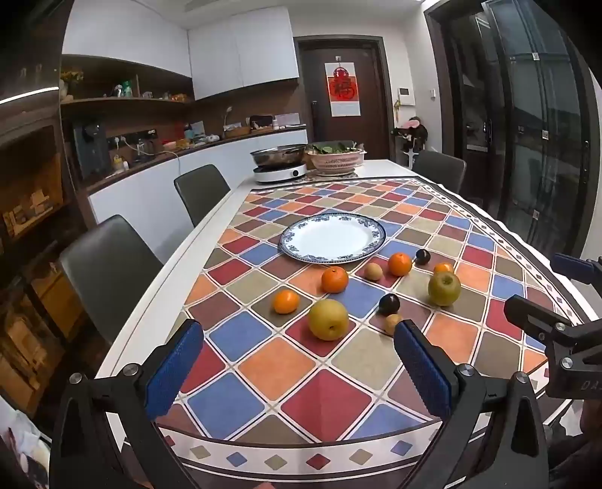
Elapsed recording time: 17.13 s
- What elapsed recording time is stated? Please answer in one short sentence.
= The stated elapsed recording time is 17.13 s.
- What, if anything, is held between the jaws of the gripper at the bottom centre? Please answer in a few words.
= Nothing is being held.
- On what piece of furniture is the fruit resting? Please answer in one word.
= Table
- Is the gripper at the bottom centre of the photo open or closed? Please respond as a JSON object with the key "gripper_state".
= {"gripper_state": "open"}
- For the steel pot seen at <278, 160> and the yellow pear seen at <328, 320>, which is farther from the camera?
= steel pot
